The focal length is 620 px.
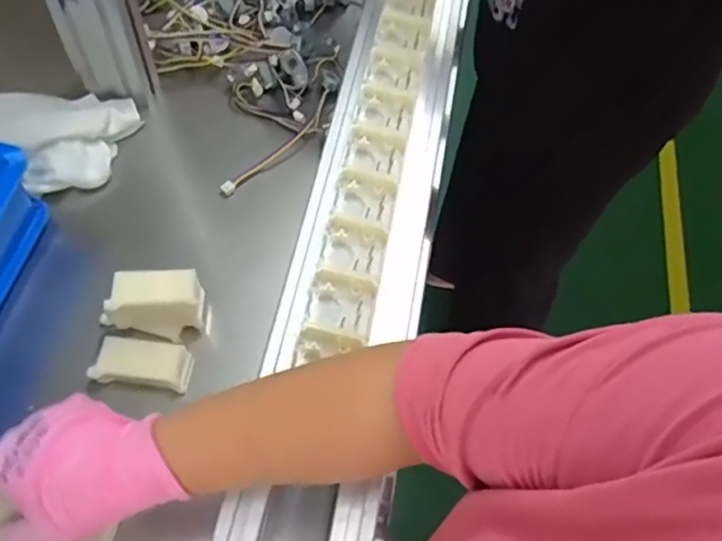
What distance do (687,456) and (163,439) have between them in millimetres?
277

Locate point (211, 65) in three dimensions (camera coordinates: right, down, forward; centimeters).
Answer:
(-18.8, -25.7, 77.9)

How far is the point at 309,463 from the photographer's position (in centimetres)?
38.6

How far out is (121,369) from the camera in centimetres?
55.3

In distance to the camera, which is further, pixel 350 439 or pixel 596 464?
pixel 350 439

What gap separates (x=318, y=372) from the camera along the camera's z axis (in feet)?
1.259

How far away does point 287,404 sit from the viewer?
0.380 meters

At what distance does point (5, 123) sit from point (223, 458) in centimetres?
50.0

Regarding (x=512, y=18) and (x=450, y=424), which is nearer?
(x=450, y=424)

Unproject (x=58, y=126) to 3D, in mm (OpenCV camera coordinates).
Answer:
(-329, -156, 673)

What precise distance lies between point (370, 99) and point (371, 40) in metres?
0.079

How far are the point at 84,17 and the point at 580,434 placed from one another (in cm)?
63.6

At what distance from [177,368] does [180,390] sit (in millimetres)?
20

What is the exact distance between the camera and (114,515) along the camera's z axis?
367 mm

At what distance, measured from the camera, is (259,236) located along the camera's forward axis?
1.026 metres

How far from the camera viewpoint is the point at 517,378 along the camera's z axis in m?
0.286

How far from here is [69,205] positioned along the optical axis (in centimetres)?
68.9

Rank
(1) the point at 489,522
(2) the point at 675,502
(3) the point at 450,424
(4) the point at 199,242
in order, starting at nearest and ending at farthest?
(2) the point at 675,502 < (1) the point at 489,522 < (3) the point at 450,424 < (4) the point at 199,242

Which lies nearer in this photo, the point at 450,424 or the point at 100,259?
the point at 450,424

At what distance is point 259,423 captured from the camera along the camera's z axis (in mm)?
378

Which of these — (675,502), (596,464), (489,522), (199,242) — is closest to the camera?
(675,502)

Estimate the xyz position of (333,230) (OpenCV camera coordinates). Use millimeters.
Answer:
(-23, -33, 516)

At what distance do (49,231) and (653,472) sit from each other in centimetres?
64.3
